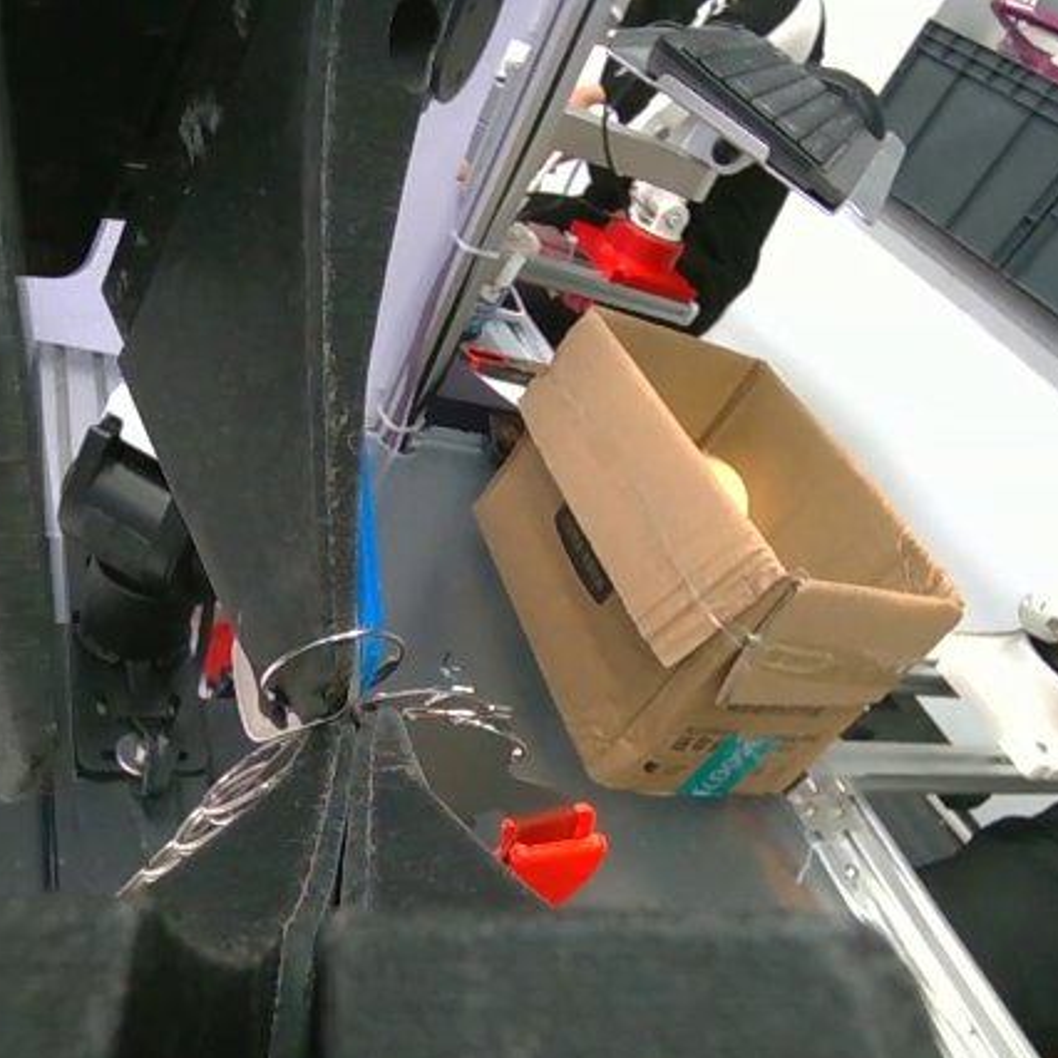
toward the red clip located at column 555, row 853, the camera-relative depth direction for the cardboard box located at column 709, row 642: closer
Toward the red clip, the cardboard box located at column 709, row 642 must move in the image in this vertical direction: down.
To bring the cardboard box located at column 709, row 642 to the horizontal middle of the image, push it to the left.
